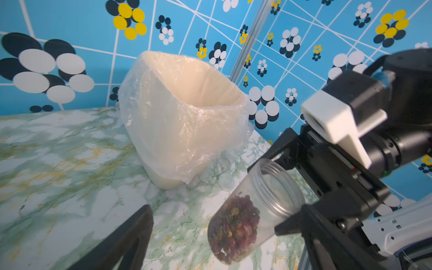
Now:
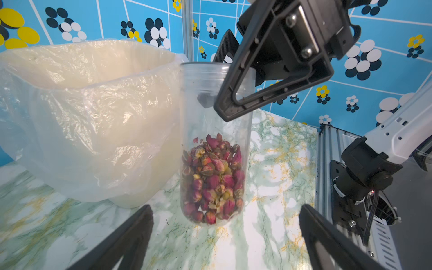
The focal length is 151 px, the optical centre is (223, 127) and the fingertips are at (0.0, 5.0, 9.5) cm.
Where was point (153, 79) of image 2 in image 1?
[232, 113]
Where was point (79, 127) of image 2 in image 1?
[187, 131]
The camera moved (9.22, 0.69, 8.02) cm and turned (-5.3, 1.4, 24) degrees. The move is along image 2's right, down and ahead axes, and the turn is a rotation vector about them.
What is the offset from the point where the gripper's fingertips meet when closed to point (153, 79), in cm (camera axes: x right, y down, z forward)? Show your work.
Same point in image 1: (232, 113)
Lens distortion: small
Corrected for the turn = (232, 113) rotated by (5.3, -1.4, -24) degrees = (219, 97)
Disparity in x = 219 - 153 = 66 px
Pixels from centre = 219 - 223 = -4 px
Depth = (focal length * move right - pixels from centre * move ahead) / disparity = (151 * 9.22 - (-4) * 8.02) / 66 = (1392.22 - (-32.08)) / 66 = 1424.3 / 66 = 21.6 cm
Right of the camera ~ -9.9 cm
Down from the camera ~ -6.3 cm
Offset = (right, down, depth) - fingertips = (-9.9, -6.3, 21.6) - (0.0, 5.0, 9.5) = (-9.9, -11.3, 12.1) cm
Between the fingers? no
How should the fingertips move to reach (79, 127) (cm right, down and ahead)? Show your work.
Same point in image 1: (187, 131)
Lens distortion: small
Corrected for the turn = (187, 131) rotated by (5.3, -1.4, -24) degrees = (185, 133)
Disparity in x = 185 - 79 = 106 px
Pixels from centre = 185 - 223 = -38 px
Depth = (focal length * move right - pixels from centre * move ahead) / disparity = (151 * 9.22 - (-38) * 8.02) / 106 = (1392.22 - (-304.76)) / 106 = 1696.98 / 106 = 16.0 cm
Right of the camera = (x - centre x) * depth / focal length = (79 - 223) * 16.0 / 151 = -15.3 cm
Down from the camera = (y - centre y) * depth / focal length = (127 - 127) * 16.0 / 151 = 0.0 cm
Offset = (right, down, depth) - fingertips = (-15.3, 0.0, 16.0) - (0.0, 5.0, 9.5) = (-15.3, -5.0, 6.5) cm
Between the fingers? no
